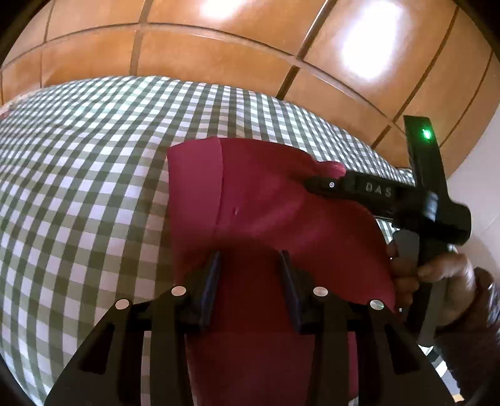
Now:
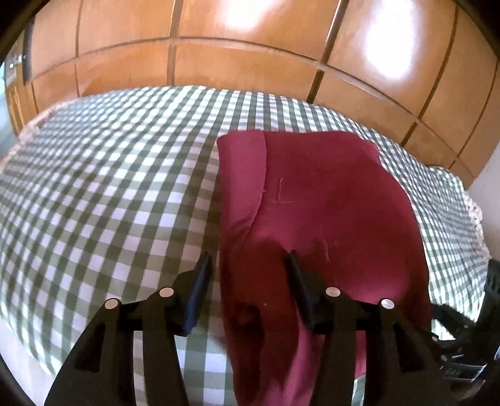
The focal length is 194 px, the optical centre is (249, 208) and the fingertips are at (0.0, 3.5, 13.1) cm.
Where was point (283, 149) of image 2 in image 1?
[242, 160]
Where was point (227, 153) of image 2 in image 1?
[176, 168]
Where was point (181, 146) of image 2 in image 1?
[133, 147]
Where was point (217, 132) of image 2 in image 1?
[175, 130]
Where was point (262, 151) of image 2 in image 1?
[217, 163]
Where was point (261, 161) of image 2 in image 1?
[217, 173]
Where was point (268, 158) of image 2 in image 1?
[225, 170]
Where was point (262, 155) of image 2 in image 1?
[217, 167]
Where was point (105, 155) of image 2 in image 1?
[53, 159]
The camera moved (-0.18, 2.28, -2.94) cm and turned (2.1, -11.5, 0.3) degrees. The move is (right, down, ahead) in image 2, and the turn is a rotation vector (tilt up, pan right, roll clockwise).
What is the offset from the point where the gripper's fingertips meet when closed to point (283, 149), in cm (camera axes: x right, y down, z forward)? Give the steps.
Match in image 1: (242, 160)
Lens distortion: too large to triangulate
Estimated depth ~ 17.6 cm
Right of the camera ~ 3.2 cm
Down from the camera ~ -5.6 cm
From the fingertips = (right, down, depth) - fingertips = (3.2, -5.6, 17.6) - (0.0, 3.5, 13.1) = (3.2, -9.1, 4.5) cm
Between the fingers? no
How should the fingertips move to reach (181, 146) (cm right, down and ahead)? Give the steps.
Match in image 1: (133, 147)
Lens distortion: too large to triangulate
Estimated depth ~ 24.8 cm
Right of the camera ~ -9.6 cm
Down from the camera ~ -8.6 cm
From the fingertips = (right, down, depth) - fingertips = (-9.6, -8.6, 24.8) - (0.0, 3.5, 13.1) = (-9.6, -12.1, 11.7) cm
Between the fingers? no
